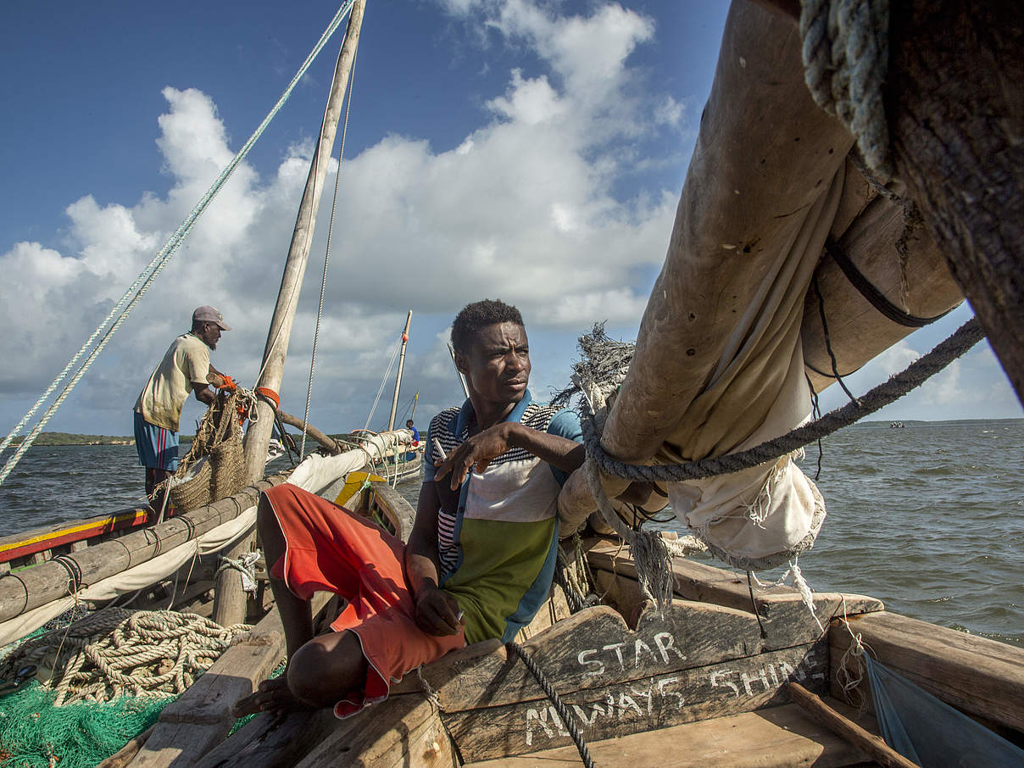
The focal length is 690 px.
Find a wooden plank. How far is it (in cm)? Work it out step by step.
Location: (599, 653)
Edge pixels: (430, 683), (808, 619)
Span in the image = √((808 − 430)² + (683 − 619)²) = 383 px
Physical span ≈ 100.0 cm
Distance from the camera = focal length × physical span / span in the image = 690 × 100.0 / 383 = 180.2 cm
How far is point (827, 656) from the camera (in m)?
1.93
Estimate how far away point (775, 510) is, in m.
1.50
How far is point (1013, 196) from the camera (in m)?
0.78
